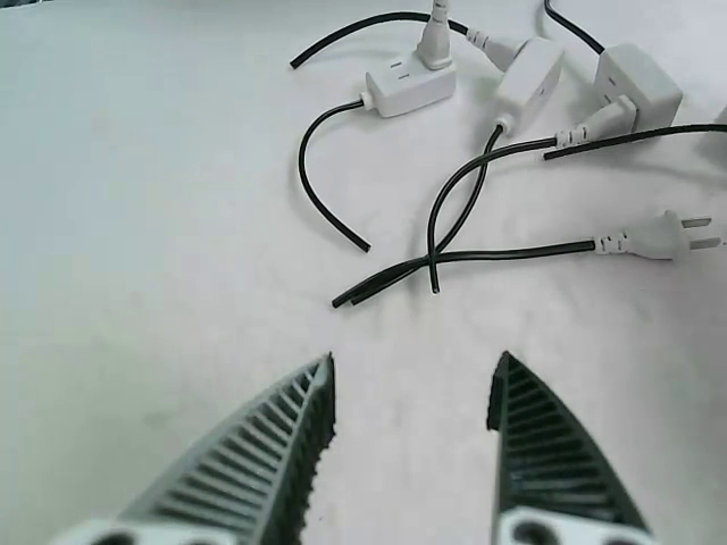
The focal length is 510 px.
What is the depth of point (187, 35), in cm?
37.7
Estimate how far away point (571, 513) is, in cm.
8.0
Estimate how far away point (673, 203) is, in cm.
25.3
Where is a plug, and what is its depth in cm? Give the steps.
Pixel: (660, 237)
Edge pixels: (649, 220), (663, 259)
Size in pixels = √((663 - 649)² + (259 - 220)²) = 41 px
Physical size ≈ 1.9 cm
Distance = focal length × physical size / size in pixels = 510 × 1.9 / 41 = 23.6 cm
